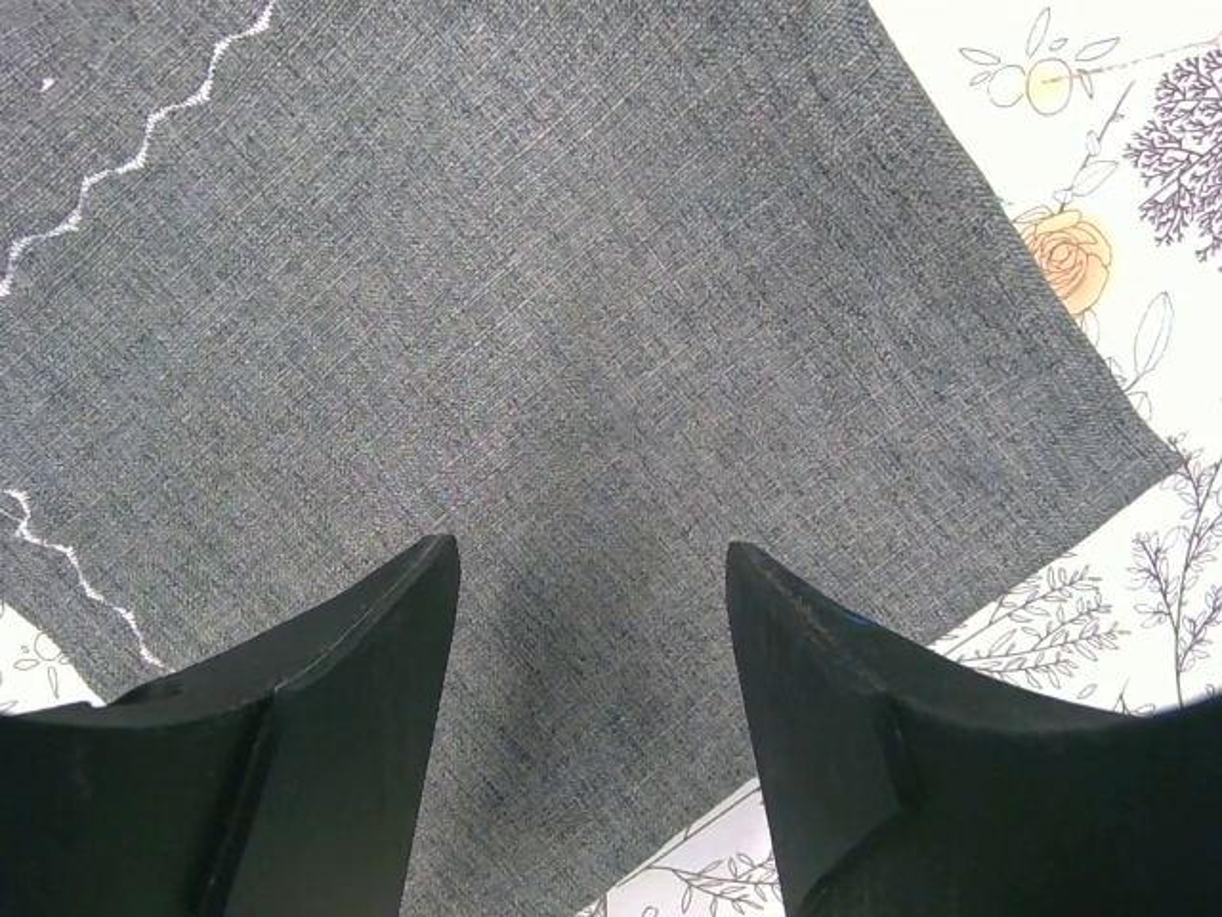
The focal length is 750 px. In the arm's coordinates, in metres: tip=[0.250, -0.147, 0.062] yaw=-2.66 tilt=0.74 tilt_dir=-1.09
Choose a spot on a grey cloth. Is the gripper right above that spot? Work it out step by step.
Grey cloth: pixel (600, 291)
Spot straight below the gripper: (591, 512)
Offset right in the picture ~ 0.002 m
Offset up in the picture ~ 0.055 m
Picture right, in the arm's axes = (cos(yaw), sin(yaw)) = (cos(-2.66), sin(-2.66)) = (-0.886, -0.463)
Picture up, in the arm's axes = (-sin(yaw), cos(yaw)) = (0.463, -0.886)
Move = offset right * picture right + offset up * picture up = 0.002 * (-0.886, -0.463) + 0.055 * (0.463, -0.886) = (0.024, -0.050) m
Goal = tip + move = (0.250, -0.147) + (0.024, -0.050) = (0.274, -0.197) m
Distance to move = sqrt(0.024**2 + (-0.050)**2) = 0.055 m
Lined up (within 0.02 m)? 0.055 >= 0.02, so no
